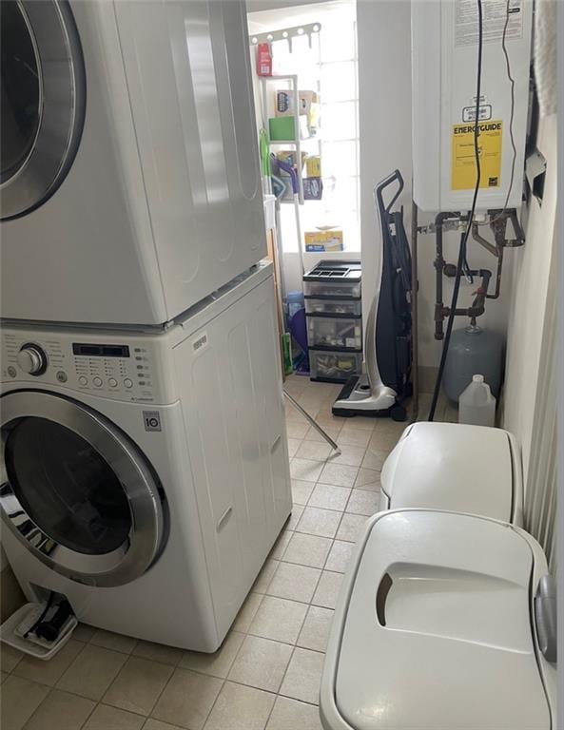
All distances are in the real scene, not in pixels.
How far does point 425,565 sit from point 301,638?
787mm

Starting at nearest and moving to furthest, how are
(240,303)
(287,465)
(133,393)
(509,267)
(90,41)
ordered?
(90,41) < (133,393) < (240,303) < (287,465) < (509,267)

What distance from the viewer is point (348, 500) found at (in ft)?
7.18

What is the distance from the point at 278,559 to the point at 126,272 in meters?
1.21

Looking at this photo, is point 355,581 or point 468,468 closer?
point 355,581

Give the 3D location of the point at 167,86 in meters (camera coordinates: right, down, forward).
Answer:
(-0.24, -0.59, 1.15)

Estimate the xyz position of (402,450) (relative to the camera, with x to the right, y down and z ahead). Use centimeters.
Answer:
(33, 23, 149)

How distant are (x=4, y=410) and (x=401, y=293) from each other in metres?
1.81

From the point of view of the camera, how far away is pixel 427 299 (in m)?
2.79

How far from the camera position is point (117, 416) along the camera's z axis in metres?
1.29

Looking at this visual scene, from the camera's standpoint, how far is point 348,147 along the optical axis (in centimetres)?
329

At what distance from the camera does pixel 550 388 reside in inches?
41.0

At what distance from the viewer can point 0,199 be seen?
1152mm

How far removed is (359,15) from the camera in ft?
7.85

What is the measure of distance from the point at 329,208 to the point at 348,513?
2045mm

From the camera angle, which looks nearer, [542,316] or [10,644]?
[542,316]

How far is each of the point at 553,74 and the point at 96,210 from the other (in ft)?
2.81

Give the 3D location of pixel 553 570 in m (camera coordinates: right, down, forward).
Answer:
(0.47, 0.36, 0.96)

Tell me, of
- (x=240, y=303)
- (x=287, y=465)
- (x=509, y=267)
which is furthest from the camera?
(x=509, y=267)

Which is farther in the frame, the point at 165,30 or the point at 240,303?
the point at 240,303

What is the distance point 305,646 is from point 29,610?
0.88 metres

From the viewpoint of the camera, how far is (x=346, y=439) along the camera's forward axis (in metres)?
2.60

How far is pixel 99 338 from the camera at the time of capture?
1.24m
